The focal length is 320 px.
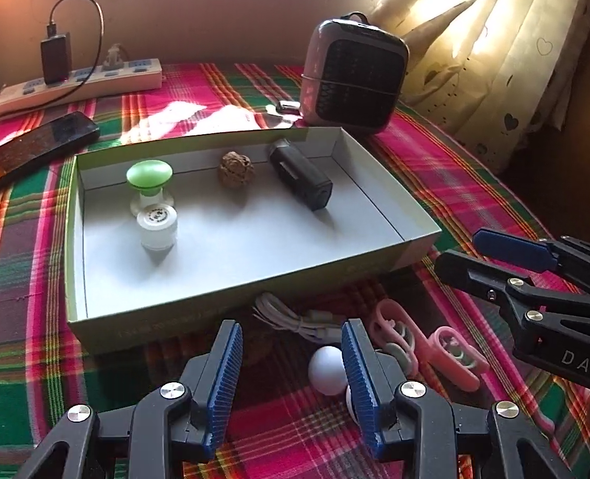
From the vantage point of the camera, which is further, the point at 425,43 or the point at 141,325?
the point at 425,43

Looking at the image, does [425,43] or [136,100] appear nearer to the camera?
[136,100]

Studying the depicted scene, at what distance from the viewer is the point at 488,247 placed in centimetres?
17.9

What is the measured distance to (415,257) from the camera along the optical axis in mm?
227

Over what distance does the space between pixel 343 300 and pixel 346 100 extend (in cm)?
23.6

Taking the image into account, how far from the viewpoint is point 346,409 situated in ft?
0.503

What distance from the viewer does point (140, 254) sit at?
190 mm

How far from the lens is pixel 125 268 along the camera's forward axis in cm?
17.9

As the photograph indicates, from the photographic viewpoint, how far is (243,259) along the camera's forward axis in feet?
0.677

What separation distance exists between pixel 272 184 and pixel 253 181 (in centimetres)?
1.6

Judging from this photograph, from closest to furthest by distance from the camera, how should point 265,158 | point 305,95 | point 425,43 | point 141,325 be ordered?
point 141,325, point 265,158, point 305,95, point 425,43

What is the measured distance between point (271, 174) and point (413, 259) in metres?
0.138

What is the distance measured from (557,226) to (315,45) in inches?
36.53

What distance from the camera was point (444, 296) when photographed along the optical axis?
22.5cm

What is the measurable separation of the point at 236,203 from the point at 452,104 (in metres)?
0.701

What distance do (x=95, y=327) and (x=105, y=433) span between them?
75 mm

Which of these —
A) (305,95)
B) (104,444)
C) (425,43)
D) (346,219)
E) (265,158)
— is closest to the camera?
(104,444)

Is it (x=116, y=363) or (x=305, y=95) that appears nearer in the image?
(x=116, y=363)

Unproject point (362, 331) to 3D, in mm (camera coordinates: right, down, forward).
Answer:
(24, 32, 107)

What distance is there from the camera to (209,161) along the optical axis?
257mm

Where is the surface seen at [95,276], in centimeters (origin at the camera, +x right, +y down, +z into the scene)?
(-12.2, 2.2, 16.9)

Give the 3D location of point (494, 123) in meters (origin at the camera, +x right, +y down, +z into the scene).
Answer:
(0.573, -0.337, 0.755)

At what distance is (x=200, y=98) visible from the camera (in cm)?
36.8
